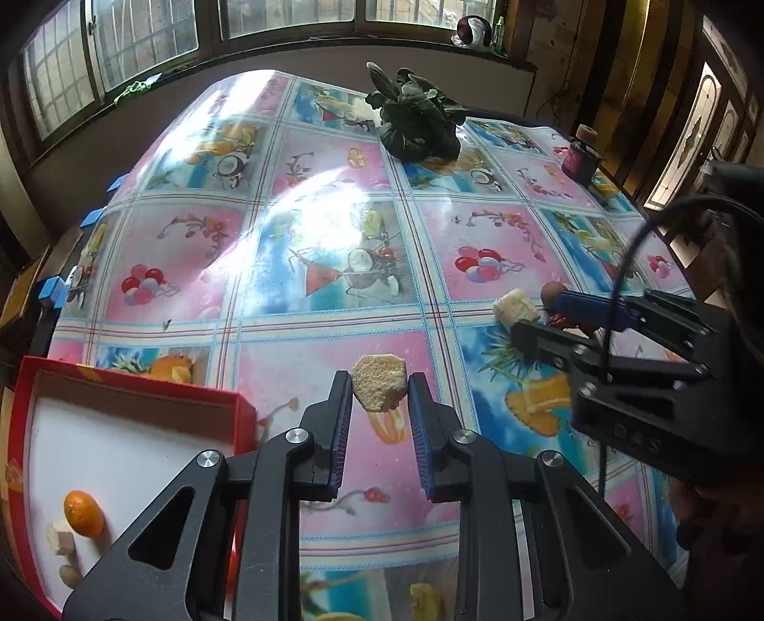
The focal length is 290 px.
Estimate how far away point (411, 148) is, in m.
0.326
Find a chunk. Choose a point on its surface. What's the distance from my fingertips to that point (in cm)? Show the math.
Where the fingertips would meet: pixel (377, 388), depth ~ 13.1 cm
Chunk: pixel (380, 380), depth ~ 11.4 cm
Forward = object depth - fingertip depth = 11.4 - 13.1 = -1.7 cm
Right of the fingertips ~ 0.1 cm
Down from the fingertips ~ -0.8 cm
Total distance = sqrt(forward**2 + right**2 + down**2) = sqrt((-1.7)**2 + 0.1**2 + (-0.8)**2) = 1.9 cm
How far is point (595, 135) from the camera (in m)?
0.290
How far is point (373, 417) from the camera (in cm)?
16.4
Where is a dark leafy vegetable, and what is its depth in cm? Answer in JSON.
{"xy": [420, 119], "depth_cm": 30.9}
